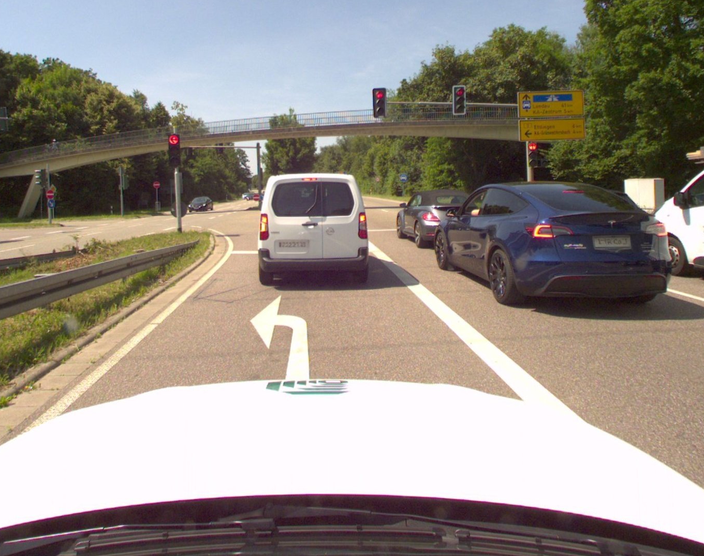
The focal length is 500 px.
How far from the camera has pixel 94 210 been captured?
2017 inches

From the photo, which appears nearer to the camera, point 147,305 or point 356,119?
point 147,305

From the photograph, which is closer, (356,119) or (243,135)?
(356,119)

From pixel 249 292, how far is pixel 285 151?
42524 millimetres

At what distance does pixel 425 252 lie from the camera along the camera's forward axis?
12360 millimetres

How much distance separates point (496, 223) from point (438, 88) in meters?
34.3

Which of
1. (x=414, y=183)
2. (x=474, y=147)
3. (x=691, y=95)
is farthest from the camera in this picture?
(x=414, y=183)

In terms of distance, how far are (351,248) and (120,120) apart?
5842 cm

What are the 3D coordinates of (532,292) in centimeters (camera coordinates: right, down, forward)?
(213, 14, 643)

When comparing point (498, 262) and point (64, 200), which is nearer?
point (498, 262)

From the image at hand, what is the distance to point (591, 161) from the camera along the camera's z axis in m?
30.8

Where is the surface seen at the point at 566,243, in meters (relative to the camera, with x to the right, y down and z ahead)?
(2.43, -0.42, 6.10)

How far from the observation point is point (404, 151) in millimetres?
59135

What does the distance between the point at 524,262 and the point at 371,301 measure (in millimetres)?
1989

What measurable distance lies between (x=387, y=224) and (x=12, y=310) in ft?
60.1

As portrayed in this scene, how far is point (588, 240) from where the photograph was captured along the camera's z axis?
6.07 metres

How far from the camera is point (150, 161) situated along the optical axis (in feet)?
214

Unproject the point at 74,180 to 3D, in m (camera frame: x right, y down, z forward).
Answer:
(-28.60, -9.72, 48.14)

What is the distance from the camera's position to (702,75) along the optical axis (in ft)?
67.6

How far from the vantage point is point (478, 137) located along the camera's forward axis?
35.6 m

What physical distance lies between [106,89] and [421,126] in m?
41.0

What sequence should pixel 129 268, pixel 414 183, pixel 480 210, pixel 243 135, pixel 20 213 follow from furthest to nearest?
pixel 414 183 → pixel 20 213 → pixel 243 135 → pixel 480 210 → pixel 129 268

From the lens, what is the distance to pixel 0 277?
8.70m
